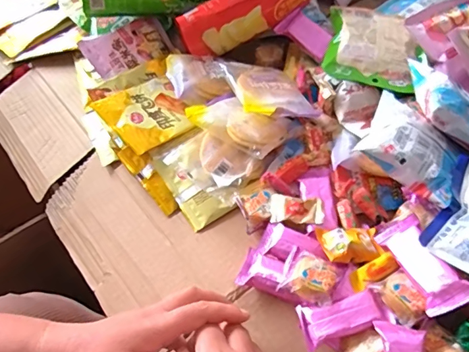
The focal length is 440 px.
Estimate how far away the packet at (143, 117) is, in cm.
56.4
